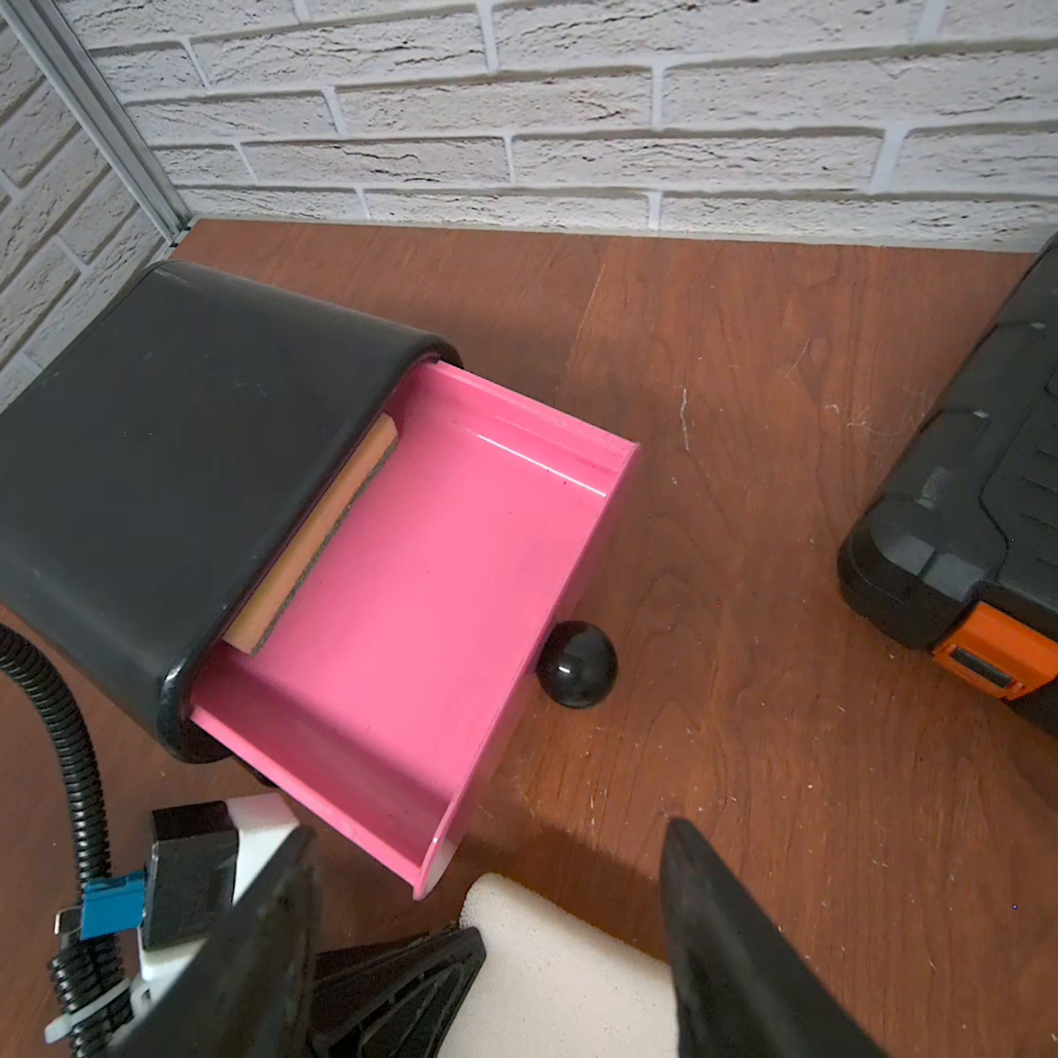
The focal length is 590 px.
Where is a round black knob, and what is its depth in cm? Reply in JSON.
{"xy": [579, 655], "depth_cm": 23.9}
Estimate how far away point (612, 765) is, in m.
0.327
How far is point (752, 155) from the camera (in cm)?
45.2
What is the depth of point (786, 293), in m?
0.461
